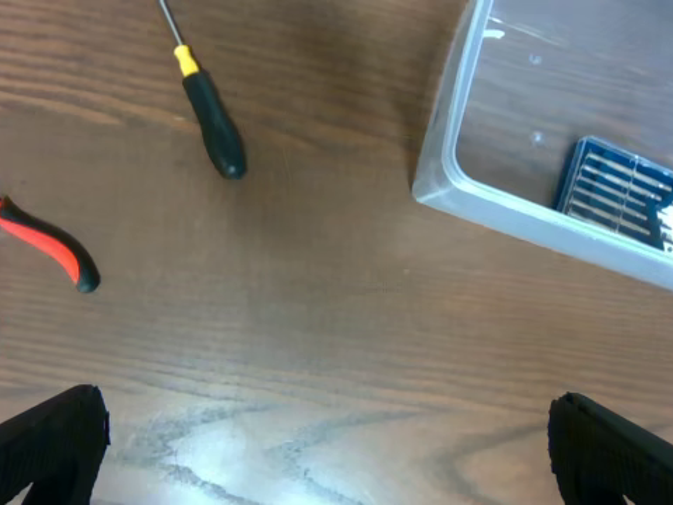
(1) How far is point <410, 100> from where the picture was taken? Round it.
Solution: 14 inches.
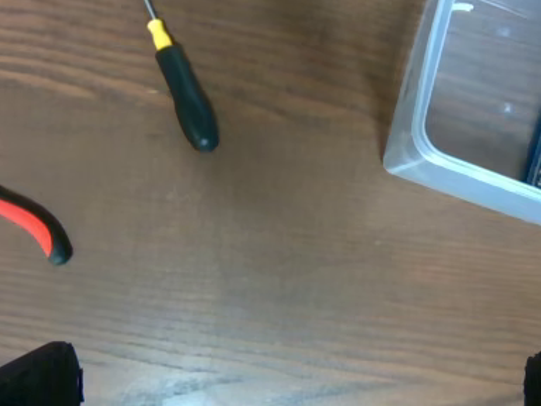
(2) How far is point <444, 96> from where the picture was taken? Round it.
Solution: 14 inches.
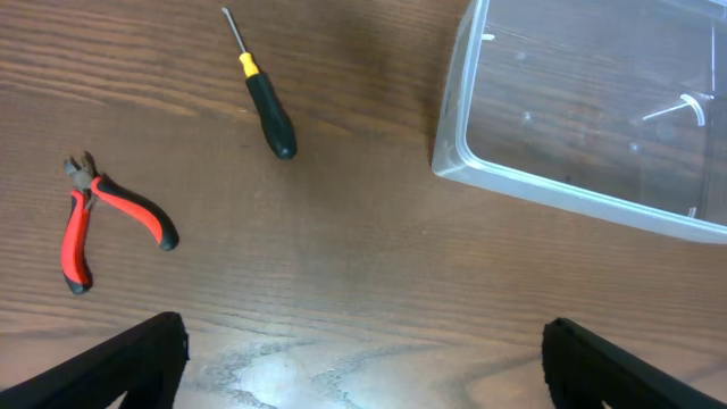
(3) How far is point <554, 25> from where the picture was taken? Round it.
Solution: 15 inches.
